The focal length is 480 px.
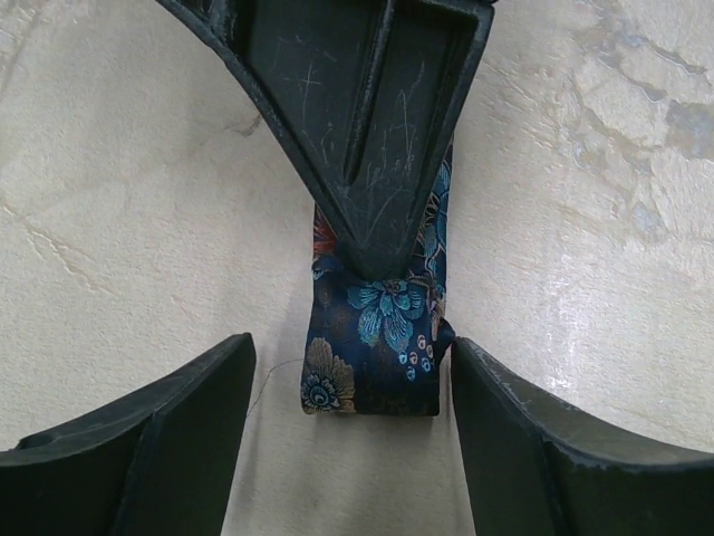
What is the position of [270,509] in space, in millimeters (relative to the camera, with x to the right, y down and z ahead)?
(-27, 76, 152)

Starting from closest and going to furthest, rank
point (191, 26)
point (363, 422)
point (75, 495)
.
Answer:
1. point (75, 495)
2. point (191, 26)
3. point (363, 422)

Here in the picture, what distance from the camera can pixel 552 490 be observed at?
6.6cm

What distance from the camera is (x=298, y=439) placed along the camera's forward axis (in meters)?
0.157

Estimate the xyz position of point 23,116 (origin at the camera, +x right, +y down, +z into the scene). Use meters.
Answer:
(-0.130, -0.059, 0.192)

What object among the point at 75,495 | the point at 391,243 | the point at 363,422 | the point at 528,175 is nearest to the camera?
the point at 75,495

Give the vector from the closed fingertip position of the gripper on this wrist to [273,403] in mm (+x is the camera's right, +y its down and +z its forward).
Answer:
(-26, 20, 12)

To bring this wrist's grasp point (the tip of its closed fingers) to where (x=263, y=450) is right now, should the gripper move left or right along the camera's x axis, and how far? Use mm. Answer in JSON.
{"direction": "left", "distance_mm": 28}

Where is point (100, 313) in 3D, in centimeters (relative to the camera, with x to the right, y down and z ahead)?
(-8.9, 1.6, 17.0)

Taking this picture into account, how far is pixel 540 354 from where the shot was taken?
162 mm

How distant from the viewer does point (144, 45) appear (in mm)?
198

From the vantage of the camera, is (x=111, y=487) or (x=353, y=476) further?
(x=353, y=476)

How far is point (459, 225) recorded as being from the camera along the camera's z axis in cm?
17.4

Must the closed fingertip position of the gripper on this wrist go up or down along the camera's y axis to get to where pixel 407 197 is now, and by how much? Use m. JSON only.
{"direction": "up", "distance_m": 0.045}

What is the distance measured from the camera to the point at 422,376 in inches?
5.30

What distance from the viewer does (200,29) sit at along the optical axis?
0.114 metres

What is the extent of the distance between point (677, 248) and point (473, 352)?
3.93 inches

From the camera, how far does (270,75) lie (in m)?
0.126

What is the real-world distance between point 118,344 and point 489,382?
0.128 m

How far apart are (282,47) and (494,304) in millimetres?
105

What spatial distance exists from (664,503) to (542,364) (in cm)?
12.0

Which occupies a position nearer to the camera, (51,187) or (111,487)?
(111,487)

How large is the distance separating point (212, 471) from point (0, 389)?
102 mm

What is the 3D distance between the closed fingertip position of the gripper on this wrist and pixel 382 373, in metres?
0.017

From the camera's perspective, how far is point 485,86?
18.9 centimetres

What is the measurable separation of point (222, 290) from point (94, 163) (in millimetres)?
72

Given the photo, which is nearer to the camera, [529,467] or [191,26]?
[529,467]
